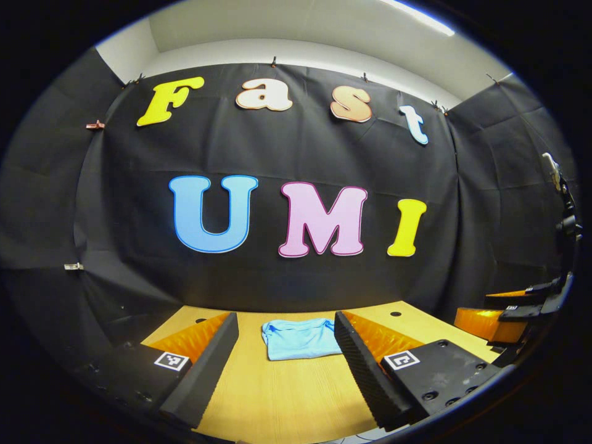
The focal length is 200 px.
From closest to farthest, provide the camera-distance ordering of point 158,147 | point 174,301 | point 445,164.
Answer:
point 158,147, point 174,301, point 445,164

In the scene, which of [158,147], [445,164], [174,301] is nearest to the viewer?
[158,147]

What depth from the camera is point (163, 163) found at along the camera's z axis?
2.022 feet

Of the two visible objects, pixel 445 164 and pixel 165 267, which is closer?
pixel 165 267

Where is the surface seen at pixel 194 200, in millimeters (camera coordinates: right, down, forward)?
(-360, -88, 644)

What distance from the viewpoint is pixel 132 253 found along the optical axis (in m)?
0.59

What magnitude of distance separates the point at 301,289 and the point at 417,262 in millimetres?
568

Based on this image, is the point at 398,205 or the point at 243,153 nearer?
the point at 243,153

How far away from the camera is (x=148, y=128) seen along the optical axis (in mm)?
591

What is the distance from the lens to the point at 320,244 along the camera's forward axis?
73.2cm

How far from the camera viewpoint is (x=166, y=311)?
654 mm

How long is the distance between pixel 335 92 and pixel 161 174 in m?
0.84

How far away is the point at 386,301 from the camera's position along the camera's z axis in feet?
2.71

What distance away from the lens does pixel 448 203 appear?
0.80m

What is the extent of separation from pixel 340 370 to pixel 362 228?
22.95 inches

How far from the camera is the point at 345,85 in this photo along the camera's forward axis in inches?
28.40

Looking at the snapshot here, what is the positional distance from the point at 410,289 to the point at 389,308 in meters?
0.16

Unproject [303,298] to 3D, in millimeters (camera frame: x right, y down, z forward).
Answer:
(30, 351, 760)

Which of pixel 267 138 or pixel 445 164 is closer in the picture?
pixel 267 138

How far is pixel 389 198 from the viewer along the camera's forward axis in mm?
764

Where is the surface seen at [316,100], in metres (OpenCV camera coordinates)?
(0.093, -0.599, 0.711)

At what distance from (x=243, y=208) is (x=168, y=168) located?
355 millimetres

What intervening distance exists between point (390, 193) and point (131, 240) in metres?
1.09
